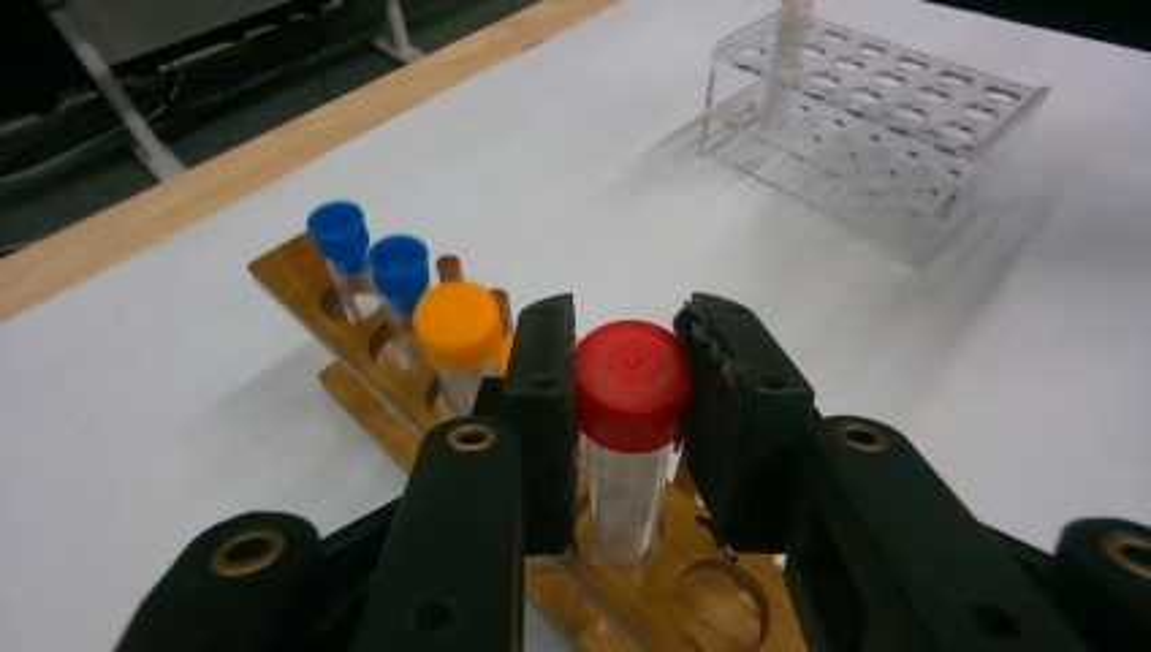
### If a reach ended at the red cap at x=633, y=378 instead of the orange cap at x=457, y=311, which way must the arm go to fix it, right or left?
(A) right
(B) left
B

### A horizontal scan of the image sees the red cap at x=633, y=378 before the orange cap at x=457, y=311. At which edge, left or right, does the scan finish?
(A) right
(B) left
B

